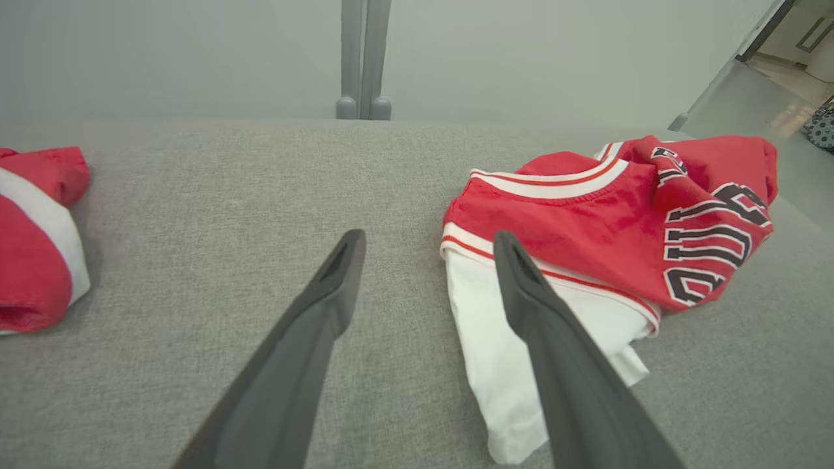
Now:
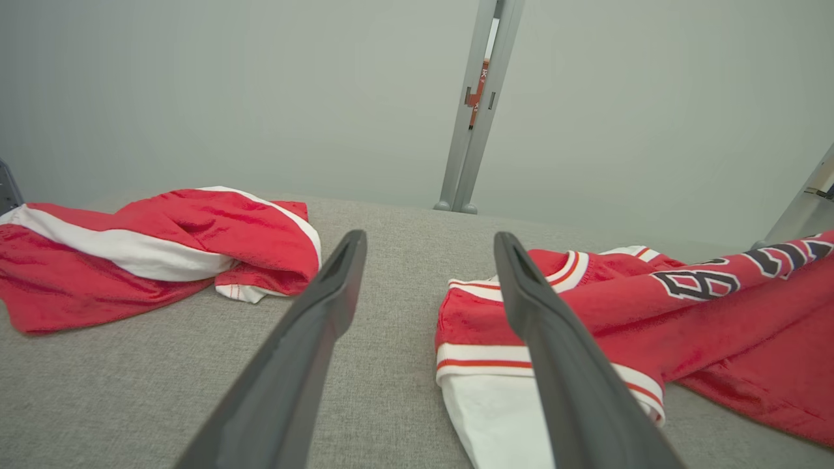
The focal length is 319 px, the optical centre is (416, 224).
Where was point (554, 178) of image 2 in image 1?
[477, 56]
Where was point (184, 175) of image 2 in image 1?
out of view
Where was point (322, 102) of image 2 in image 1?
out of view
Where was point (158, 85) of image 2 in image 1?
out of view
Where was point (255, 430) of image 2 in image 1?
on the gripper
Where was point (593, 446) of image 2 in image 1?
on the gripper
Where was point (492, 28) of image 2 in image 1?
out of view
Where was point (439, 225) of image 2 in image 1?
[311, 149]
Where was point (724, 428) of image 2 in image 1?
[644, 391]
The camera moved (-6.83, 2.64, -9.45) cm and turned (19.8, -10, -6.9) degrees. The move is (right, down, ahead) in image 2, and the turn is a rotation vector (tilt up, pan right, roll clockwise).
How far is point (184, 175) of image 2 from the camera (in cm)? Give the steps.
Same point in image 1: out of view, so can't triangulate
Depth by eye ≈ 69.1 cm
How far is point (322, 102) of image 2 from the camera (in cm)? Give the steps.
Same point in image 1: out of view, so can't triangulate
Depth by eye ≈ 63.6 cm
